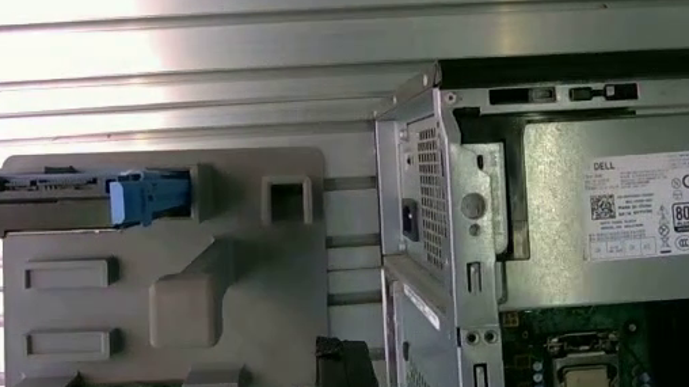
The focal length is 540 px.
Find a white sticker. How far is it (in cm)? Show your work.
Position in the image: (665, 204)
Edges: (661, 154), (668, 255)
Span in the image = √((668 − 661)² + (255 − 154)²) = 101 px
True span ≈ 4.1 cm
Depth = focal length × true span / span in the image = 540 × 4.1 / 101 = 21.9 cm
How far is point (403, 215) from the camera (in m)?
0.343
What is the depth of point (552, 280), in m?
0.216
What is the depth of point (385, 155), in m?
0.364
